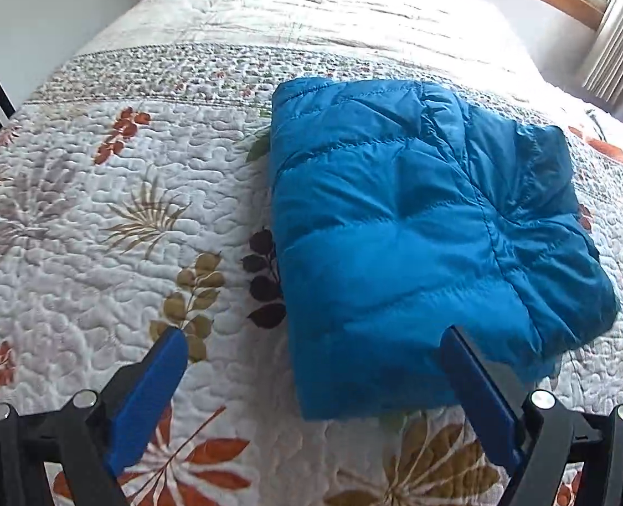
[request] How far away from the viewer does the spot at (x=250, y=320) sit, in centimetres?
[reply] 26.8 cm
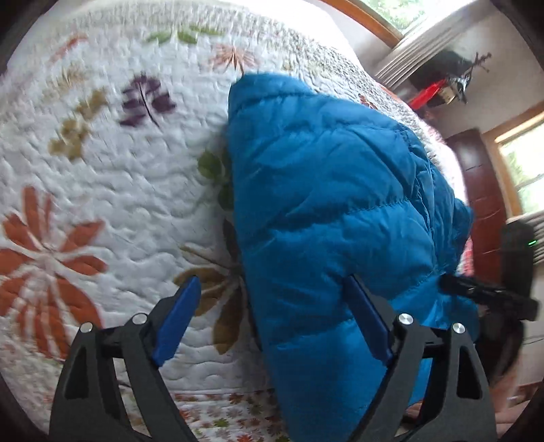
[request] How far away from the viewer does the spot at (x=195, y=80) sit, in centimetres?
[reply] 17.4 cm
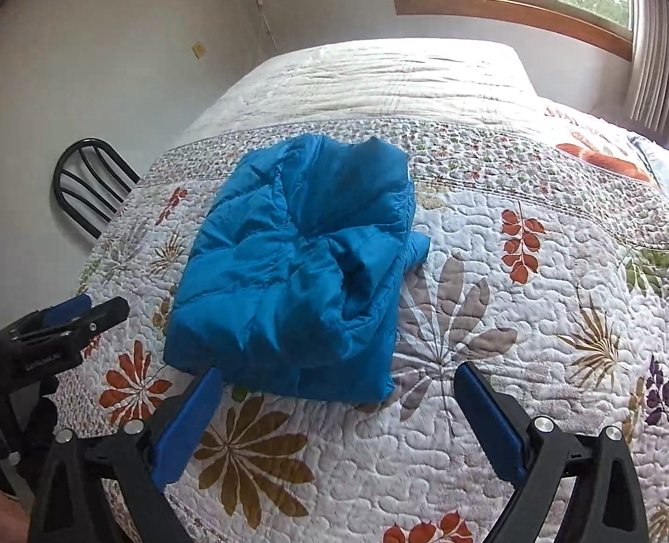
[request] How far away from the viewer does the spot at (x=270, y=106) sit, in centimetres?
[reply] 63.5 cm
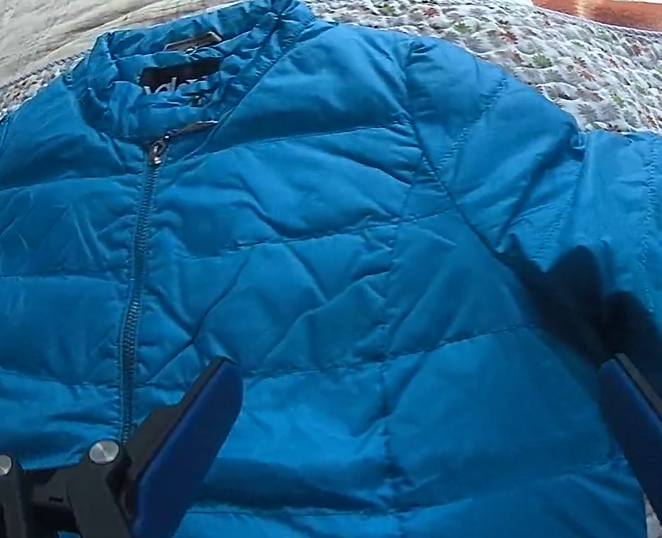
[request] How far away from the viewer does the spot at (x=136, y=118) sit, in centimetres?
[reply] 25.6 cm
